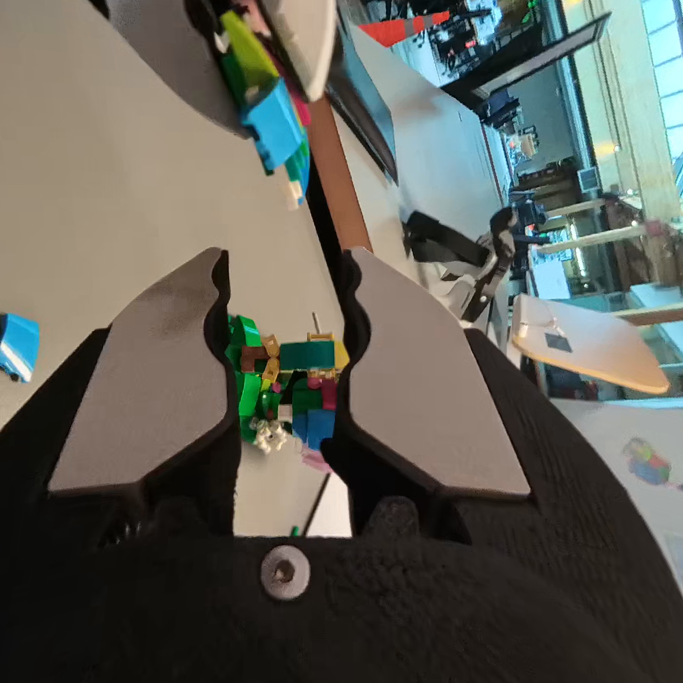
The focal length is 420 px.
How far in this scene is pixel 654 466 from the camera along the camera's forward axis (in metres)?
0.342

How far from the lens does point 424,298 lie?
106 mm

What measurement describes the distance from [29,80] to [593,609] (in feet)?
0.848

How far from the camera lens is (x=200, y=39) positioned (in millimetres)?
98

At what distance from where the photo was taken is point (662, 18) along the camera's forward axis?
15.941 ft

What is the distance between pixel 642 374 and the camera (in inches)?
31.59

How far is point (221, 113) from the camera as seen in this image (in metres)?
0.103

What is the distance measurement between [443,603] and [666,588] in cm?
2.9

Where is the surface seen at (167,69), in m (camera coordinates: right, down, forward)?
(-0.049, -0.077, 0.103)

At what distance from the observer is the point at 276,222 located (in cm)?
35.1

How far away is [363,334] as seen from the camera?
0.095 metres

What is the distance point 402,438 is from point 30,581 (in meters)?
0.055

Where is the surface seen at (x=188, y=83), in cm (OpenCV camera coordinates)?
(-4.2, -7.1, 10.3)

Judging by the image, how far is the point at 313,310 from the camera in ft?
1.273

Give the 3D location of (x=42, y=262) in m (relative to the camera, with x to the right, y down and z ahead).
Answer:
(-0.134, -0.036, 0.170)
